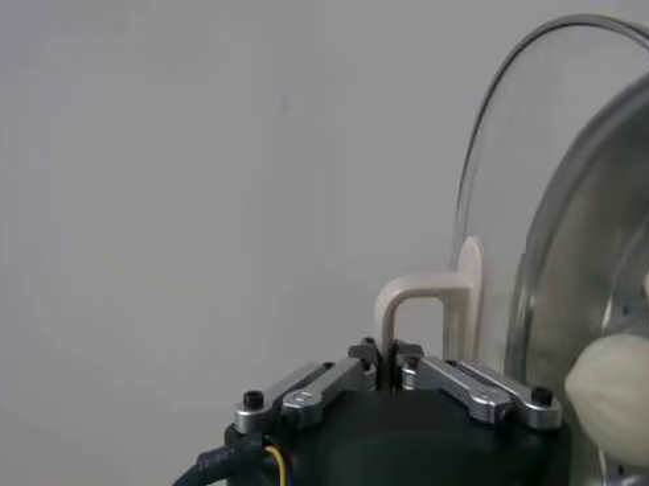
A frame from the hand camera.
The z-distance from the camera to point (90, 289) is 53 cm.
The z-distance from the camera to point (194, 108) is 51 cm.
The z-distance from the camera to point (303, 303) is 50 cm.
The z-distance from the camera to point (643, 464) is 23 cm.
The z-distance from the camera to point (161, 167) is 52 cm.
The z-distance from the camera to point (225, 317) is 51 cm.
